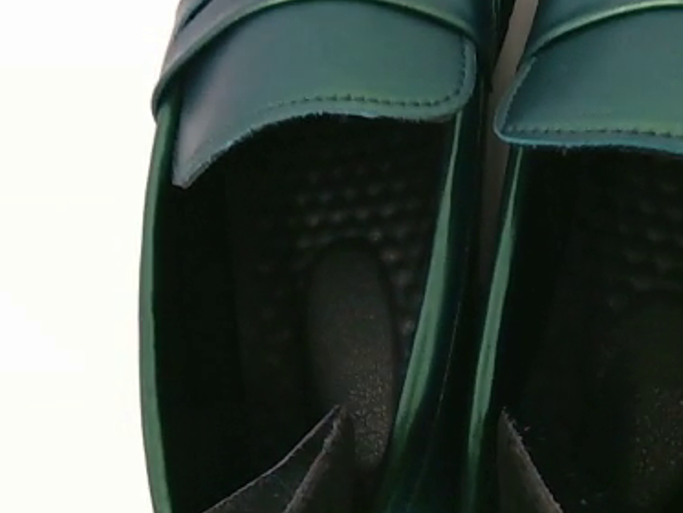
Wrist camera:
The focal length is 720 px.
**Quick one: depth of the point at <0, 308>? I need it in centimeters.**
Around 30.0 centimetres.

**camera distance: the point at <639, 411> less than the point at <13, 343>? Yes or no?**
Yes.

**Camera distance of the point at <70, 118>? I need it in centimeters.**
Around 28.6 centimetres.

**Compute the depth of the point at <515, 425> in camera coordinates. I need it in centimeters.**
Around 12.6 centimetres.

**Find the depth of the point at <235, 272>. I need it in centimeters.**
Around 21.6 centimetres.

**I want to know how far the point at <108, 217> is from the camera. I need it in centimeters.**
Around 28.0 centimetres.

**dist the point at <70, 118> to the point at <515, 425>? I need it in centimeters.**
Around 22.3 centimetres.

